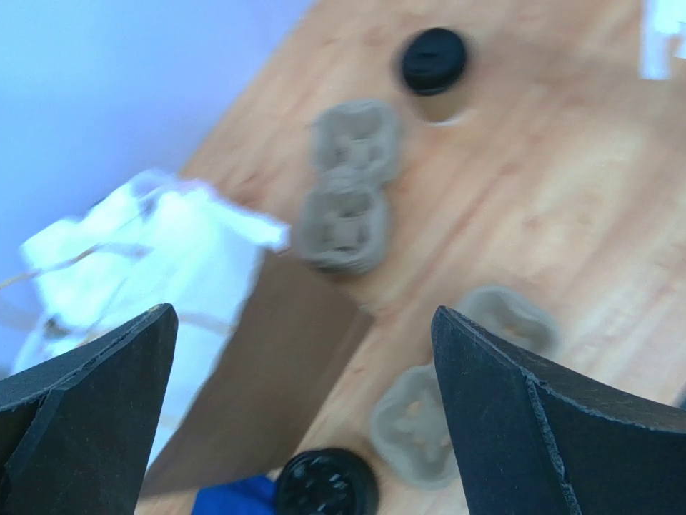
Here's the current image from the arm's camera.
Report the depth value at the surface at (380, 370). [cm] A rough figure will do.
approx. 54 cm
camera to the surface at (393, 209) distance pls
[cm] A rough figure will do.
approx. 60 cm
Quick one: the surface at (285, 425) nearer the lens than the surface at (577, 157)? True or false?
true
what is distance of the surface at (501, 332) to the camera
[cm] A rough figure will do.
approx. 51 cm
